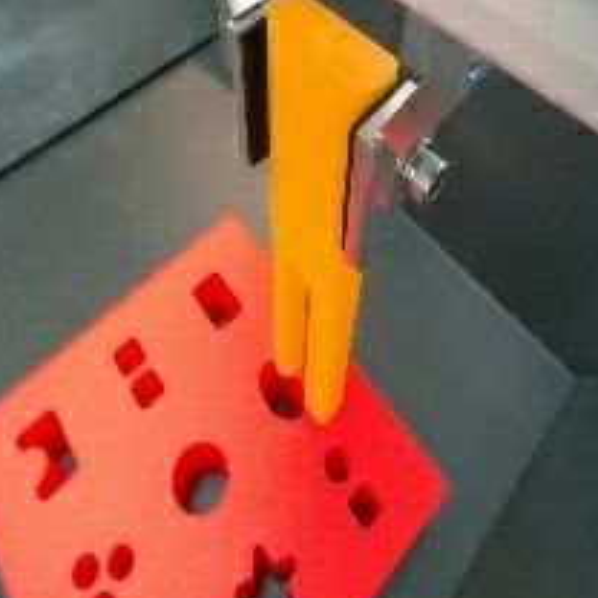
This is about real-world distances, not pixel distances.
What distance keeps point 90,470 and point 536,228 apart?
1.172 feet

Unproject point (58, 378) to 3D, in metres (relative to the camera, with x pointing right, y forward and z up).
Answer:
(-0.169, 0.314, -0.042)

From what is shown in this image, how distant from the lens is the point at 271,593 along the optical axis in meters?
0.300

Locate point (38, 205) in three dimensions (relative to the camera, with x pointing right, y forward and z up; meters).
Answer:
(-0.262, 0.443, 0.071)

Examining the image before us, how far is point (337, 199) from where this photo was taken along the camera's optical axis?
13.5 cm

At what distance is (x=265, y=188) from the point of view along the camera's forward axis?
46.2cm

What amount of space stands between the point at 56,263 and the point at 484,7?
43.2 cm

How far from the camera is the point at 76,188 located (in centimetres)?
45.4

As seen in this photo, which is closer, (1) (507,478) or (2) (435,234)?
(1) (507,478)

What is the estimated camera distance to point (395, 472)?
29.5 cm

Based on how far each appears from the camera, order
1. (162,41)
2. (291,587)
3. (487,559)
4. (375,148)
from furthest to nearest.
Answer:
(162,41) > (487,559) > (291,587) > (375,148)

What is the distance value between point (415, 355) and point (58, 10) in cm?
46.0

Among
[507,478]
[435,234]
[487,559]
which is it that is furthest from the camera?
[435,234]

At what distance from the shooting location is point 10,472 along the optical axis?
28.6 centimetres

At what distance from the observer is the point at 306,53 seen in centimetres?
11.8

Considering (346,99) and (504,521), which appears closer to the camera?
(346,99)

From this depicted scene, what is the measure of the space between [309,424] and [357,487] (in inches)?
1.73

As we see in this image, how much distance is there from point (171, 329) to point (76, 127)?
0.896 ft

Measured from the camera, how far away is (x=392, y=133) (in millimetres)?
106

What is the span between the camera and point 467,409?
0.367m

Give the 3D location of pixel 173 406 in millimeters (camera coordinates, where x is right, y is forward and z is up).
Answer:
(-86, 308, -55)

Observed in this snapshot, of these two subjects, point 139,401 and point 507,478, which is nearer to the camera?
point 139,401

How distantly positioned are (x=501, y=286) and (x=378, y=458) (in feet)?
0.616
